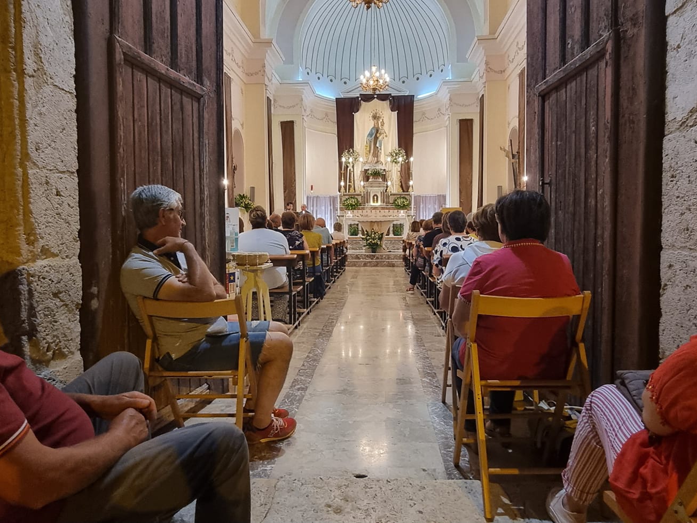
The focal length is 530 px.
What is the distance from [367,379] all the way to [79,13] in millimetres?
2581

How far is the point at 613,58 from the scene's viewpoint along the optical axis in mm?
2184

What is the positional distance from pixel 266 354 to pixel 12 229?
1.10 m

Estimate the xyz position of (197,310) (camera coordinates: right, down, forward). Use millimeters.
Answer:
(-594, 193, 2152)

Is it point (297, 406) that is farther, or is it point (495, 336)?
point (297, 406)

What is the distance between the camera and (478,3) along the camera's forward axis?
39.4 ft

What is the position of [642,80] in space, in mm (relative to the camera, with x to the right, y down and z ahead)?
(1165, -717, 1994)

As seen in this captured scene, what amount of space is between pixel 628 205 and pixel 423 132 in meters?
14.9

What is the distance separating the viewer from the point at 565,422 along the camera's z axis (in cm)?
245

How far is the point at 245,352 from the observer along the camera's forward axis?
93.1 inches

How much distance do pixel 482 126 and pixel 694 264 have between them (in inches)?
431

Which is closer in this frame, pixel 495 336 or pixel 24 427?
pixel 24 427

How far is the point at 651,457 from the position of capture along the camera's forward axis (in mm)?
1157

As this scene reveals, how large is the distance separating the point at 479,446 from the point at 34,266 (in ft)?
5.55

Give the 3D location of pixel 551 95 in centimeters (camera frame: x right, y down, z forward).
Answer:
(120, -98, 301)

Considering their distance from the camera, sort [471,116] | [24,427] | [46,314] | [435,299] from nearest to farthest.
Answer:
[24,427], [46,314], [435,299], [471,116]

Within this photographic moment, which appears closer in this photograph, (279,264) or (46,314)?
(46,314)

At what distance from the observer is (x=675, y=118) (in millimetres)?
1861

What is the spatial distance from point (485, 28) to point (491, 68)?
0.93 m

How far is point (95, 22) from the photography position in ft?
7.24

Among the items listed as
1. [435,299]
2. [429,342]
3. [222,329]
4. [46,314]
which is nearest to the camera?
[46,314]

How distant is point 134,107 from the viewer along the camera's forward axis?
2.54m

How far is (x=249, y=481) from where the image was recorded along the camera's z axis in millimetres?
1308
